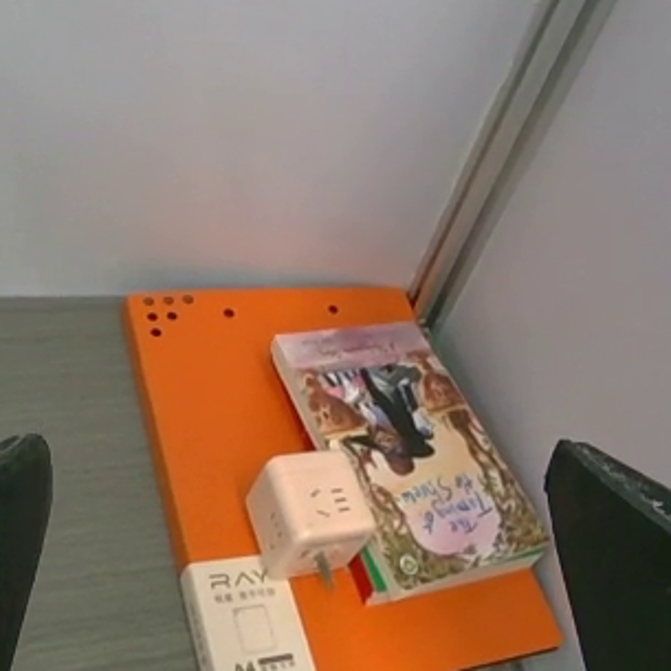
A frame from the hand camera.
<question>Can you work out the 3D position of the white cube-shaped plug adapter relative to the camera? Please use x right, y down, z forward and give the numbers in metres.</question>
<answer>[0.000, 0.090, 0.496]</answer>
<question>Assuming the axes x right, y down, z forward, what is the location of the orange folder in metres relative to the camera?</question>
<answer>[-0.065, 0.032, 0.595]</answer>
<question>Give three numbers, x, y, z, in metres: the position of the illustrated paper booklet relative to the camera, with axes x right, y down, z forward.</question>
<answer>[0.045, 0.025, 0.609]</answer>
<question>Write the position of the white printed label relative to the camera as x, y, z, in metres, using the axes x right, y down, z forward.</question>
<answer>[-0.037, 0.154, 0.499]</answer>
